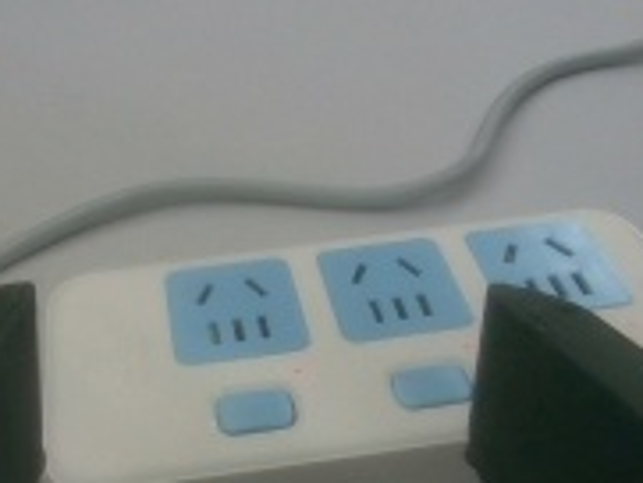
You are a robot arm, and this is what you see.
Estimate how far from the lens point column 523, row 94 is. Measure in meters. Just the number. 0.332
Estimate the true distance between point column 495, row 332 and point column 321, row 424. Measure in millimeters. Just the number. 85
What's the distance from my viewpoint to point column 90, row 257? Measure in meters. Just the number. 0.254
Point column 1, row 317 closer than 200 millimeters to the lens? yes
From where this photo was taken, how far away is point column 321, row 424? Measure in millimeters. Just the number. 177
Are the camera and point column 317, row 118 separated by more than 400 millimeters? no
